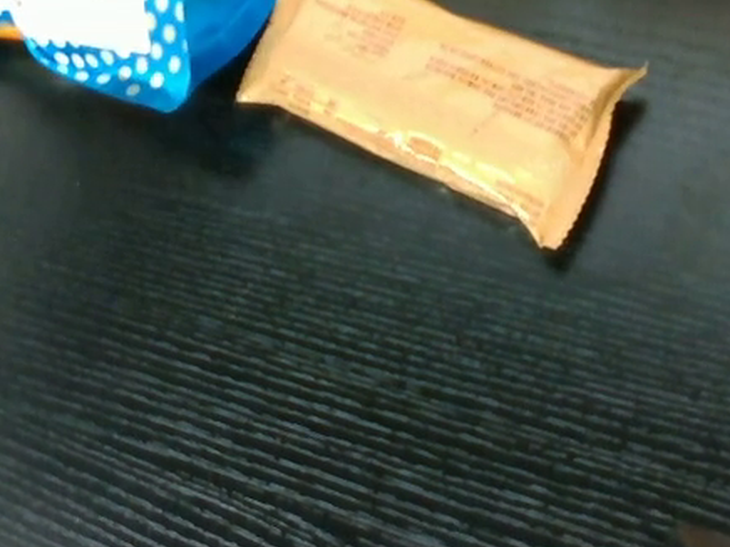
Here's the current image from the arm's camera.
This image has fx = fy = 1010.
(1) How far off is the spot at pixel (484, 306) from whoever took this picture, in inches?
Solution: roughly 13.4 inches
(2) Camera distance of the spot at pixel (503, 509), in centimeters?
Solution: roughly 32.0 centimeters
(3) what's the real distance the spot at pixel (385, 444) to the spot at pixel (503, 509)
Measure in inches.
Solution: roughly 1.7 inches
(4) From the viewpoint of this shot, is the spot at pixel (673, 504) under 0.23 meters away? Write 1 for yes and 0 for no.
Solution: 0
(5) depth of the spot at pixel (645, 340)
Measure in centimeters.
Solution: roughly 32.4 centimeters
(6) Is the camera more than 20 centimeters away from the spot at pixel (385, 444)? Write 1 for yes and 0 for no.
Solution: 1
